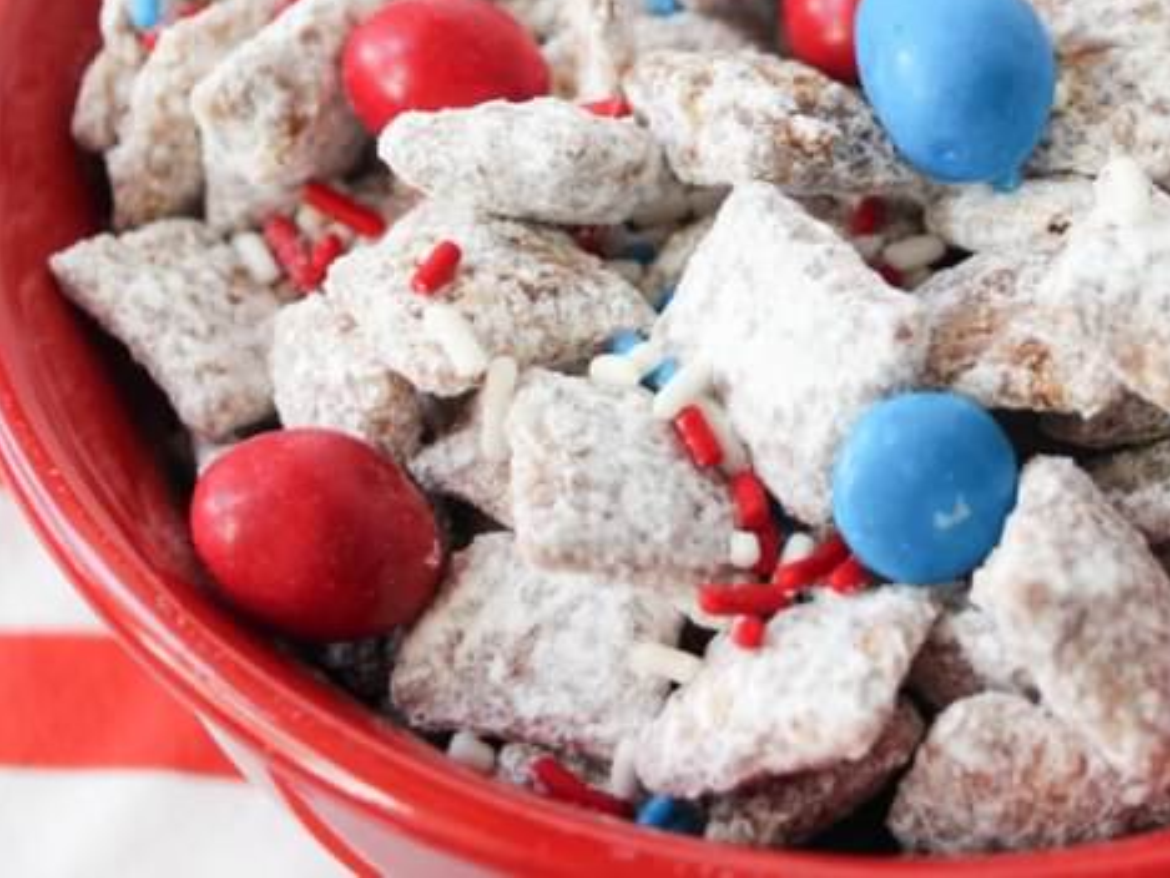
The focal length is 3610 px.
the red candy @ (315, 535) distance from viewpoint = 24.3 cm
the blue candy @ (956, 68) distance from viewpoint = 24.7 cm
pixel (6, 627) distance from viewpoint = 29.7 cm
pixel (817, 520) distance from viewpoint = 24.2 cm
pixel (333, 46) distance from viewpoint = 27.0 cm
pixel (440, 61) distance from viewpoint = 26.1 cm
